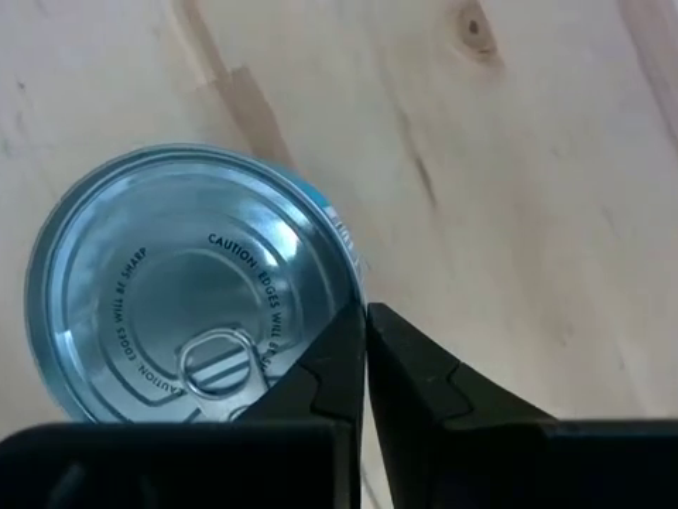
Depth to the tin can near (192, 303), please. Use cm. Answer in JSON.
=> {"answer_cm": 12.0}
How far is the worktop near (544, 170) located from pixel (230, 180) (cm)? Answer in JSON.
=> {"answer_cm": 8.6}
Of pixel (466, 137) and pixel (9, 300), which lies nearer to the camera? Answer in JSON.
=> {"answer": "pixel (466, 137)"}
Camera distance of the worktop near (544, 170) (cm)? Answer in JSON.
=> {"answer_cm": 12.8}
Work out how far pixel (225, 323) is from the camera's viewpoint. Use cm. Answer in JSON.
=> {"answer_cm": 12.0}
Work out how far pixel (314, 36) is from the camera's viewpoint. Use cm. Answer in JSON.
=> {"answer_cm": 12.8}
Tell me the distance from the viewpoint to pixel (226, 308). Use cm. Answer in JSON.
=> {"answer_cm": 12.0}
